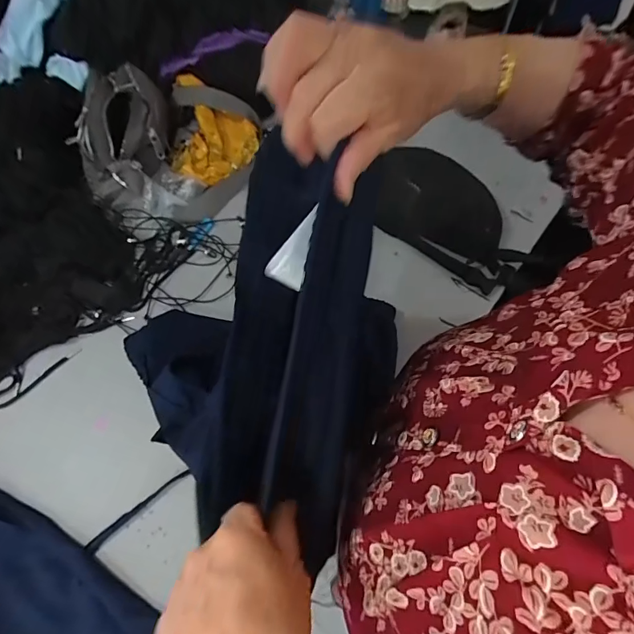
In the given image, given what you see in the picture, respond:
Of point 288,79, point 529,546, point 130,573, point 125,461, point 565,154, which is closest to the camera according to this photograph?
point 529,546

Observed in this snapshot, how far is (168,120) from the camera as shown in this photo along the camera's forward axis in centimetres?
71.2

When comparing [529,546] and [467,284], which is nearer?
[529,546]

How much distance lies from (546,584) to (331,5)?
51.03 inches

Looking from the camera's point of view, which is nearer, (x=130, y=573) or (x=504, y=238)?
(x=130, y=573)

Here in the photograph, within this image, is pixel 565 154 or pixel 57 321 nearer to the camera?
pixel 565 154

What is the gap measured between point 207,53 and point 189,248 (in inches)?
17.71

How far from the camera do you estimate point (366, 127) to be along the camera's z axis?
0.775 feet

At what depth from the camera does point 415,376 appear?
0.321 meters

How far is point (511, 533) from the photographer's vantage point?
0.610ft

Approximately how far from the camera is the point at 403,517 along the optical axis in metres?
0.245

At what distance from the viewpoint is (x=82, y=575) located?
0.465 metres

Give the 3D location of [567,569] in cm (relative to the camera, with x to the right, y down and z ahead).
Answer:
(10.0, 10.1, 16.4)

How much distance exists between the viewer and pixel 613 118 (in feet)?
1.009

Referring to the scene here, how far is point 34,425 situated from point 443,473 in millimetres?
553

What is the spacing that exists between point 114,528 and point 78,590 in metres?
0.066

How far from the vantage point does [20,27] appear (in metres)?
0.785

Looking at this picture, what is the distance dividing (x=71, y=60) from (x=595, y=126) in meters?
0.941

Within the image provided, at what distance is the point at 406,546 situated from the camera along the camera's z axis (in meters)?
0.236

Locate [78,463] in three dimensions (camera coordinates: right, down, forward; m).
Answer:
(-0.304, 0.187, 0.525)

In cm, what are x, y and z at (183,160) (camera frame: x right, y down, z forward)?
(-22.6, -26.5, 69.7)

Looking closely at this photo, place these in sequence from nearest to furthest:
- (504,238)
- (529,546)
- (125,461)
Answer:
(529,546)
(125,461)
(504,238)

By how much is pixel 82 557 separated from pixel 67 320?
1.067 ft
